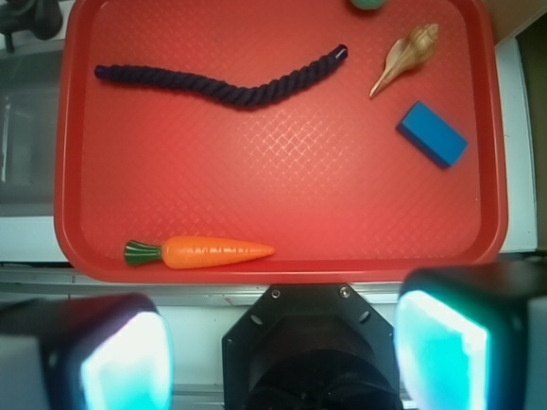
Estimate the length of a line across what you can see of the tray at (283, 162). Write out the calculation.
Physical size ≈ 41.1 cm
Edges: (59, 128), (501, 128)
Size in pixels = 501 − 59 = 442 px
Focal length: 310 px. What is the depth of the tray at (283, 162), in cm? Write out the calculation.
Distance = focal length × physical size ÷ size in pixels = 310 × 41.1 ÷ 442 = 28.8 cm
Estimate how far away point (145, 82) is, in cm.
28.6
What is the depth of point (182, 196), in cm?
28.6
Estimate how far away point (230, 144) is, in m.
0.290
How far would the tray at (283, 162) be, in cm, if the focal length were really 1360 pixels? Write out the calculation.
Distance = focal length × physical size ÷ size in pixels = 1360 × 41.1 ÷ 442 = 126.5 cm
